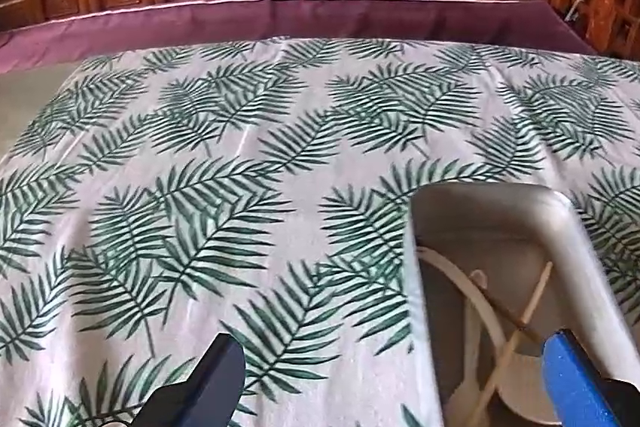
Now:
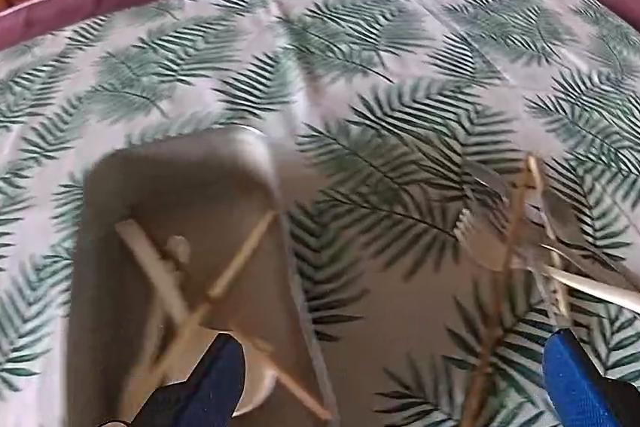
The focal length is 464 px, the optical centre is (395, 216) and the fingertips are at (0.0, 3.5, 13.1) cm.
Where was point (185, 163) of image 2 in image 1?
[492, 207]
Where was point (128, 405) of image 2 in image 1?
[455, 415]
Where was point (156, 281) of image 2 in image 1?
[478, 307]
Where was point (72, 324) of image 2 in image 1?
[424, 338]
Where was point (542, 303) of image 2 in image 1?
out of view
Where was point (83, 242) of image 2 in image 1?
[412, 261]
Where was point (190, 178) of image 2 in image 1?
[480, 221]
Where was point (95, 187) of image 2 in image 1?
[415, 212]
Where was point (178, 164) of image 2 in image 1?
[486, 207]
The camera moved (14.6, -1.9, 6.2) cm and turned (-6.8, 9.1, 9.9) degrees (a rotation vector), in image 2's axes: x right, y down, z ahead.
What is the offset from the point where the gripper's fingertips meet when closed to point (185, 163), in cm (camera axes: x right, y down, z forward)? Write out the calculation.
Same point in image 1: (492, 207)
Lens distortion: too large to triangulate
Depth by eye: about 28.0 cm
Right of the camera: about -13.7 cm
Down from the camera: about -3.5 cm
Offset = (right, down, depth) - fingertips = (-13.7, -3.5, 28.0) - (0.0, 3.5, 13.1) = (-13.7, -7.0, 14.9) cm
Between the fingers? no
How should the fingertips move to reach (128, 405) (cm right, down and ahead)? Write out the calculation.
Same point in image 1: (455, 415)
Lens distortion: too large to triangulate
Depth by eye: about 19.3 cm
Right of the camera: about -13.6 cm
Down from the camera: about 9.6 cm
Offset = (right, down, depth) - fingertips = (-13.6, 9.6, 19.3) - (0.0, 3.5, 13.1) = (-13.6, 6.1, 6.2) cm
Between the fingers? no
